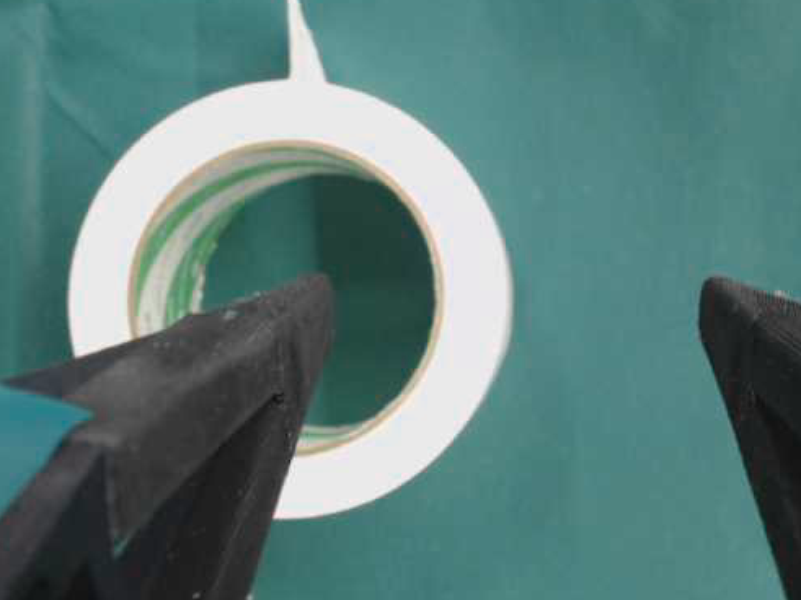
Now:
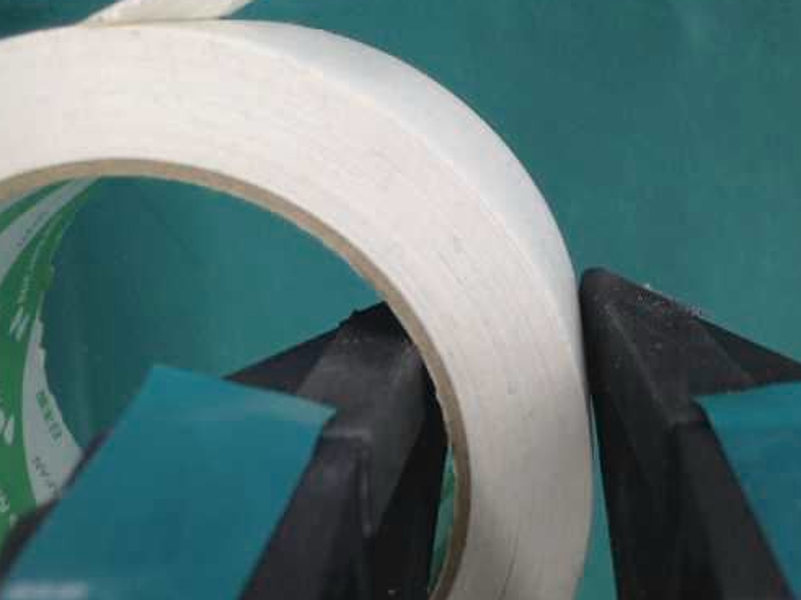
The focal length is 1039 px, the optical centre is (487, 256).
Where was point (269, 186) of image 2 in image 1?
moved
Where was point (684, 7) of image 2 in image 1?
[645, 3]
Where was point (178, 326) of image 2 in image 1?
hidden
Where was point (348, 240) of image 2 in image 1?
moved
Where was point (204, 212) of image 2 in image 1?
hidden
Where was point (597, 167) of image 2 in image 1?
[559, 147]
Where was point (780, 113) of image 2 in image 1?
[736, 102]
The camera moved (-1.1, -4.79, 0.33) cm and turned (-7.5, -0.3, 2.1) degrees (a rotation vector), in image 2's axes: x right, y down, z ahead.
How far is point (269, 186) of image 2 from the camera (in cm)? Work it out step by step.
Same point in image 1: it moved, so can't triangulate
Depth ≈ 11.1 cm
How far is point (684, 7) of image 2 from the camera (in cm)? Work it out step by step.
Same point in image 1: (645, 3)
Lens distortion: small
With the camera's turn undone = (645, 3) rotated by (7.5, 0.3, -2.1) degrees = (645, -153)
Shift in y = -153 - 7 = -160 px
Pixels from centre = -153 - 256 = -409 px
Depth = (focal length * move down - pixels from centre * move ahead) / shift = (1039 * (-4.79) - (-409) * 0.33) / (-160) = (-4976.81 - (-134.97)) / (-160) = -4841.84 / (-160) = 30.3 cm
